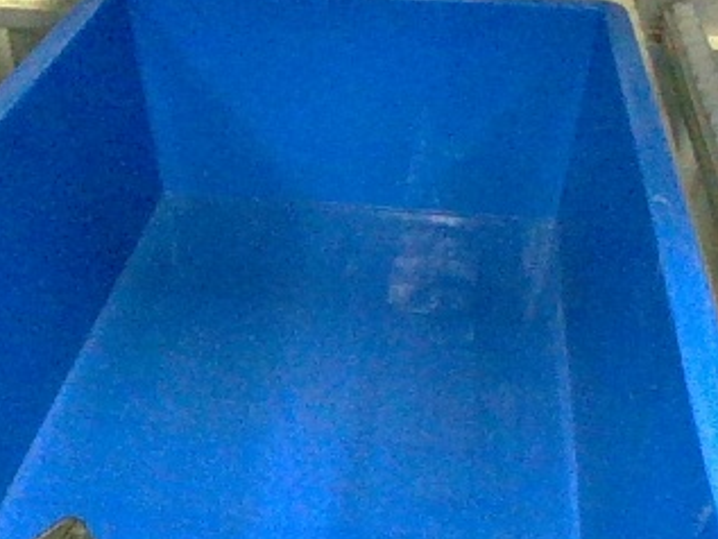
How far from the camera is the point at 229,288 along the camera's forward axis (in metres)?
0.651

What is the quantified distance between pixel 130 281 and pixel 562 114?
1.124 feet

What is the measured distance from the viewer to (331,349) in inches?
23.41

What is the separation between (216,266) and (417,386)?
0.193 meters

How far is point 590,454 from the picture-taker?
1.588 ft

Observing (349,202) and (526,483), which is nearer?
(526,483)

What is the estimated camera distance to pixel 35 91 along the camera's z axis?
1.716ft

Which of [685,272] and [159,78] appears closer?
[685,272]

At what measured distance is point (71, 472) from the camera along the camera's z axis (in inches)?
19.69

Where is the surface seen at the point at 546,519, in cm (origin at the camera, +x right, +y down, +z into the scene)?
(10.2, 13.6, 47.8)

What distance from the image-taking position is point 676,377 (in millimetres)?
346

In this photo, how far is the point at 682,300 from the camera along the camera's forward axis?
0.375 m

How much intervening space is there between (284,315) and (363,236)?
115 millimetres

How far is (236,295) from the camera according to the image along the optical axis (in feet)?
2.111

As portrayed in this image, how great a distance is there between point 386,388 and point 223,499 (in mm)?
131

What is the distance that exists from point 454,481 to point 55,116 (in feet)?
1.041

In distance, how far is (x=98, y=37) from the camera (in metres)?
0.616

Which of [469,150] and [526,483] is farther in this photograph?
[469,150]

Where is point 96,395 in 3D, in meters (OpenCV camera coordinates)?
(-0.162, 0.078, 0.555)

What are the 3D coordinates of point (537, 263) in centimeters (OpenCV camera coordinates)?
(13.4, -0.3, 67.9)

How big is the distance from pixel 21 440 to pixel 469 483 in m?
0.253
